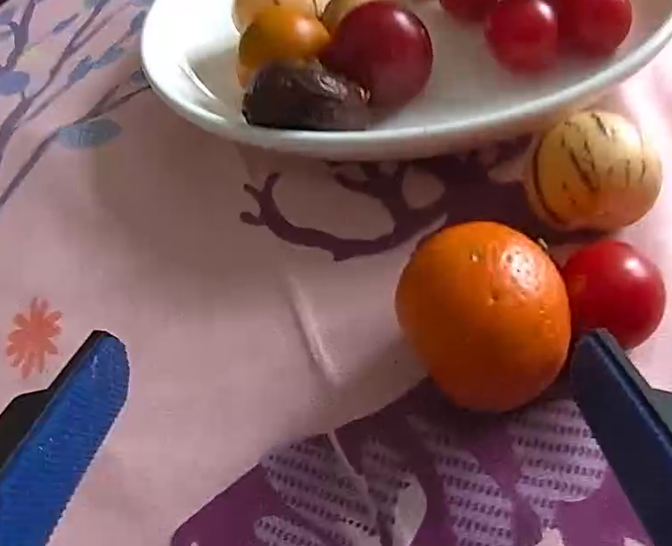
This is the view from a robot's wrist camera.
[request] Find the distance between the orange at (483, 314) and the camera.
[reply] 11.4 centimeters
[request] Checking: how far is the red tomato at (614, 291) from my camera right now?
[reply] 12.3 centimeters
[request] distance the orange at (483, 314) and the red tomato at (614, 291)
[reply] 3.9 centimeters
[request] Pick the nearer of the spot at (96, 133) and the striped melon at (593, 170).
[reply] The striped melon at (593, 170)
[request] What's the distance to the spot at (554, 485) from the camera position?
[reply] 12.5 centimeters
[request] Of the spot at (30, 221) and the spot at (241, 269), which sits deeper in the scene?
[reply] The spot at (30, 221)
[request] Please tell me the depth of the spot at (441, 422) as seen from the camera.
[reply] 14.2 centimeters
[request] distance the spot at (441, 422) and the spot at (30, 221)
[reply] 20.2 centimeters
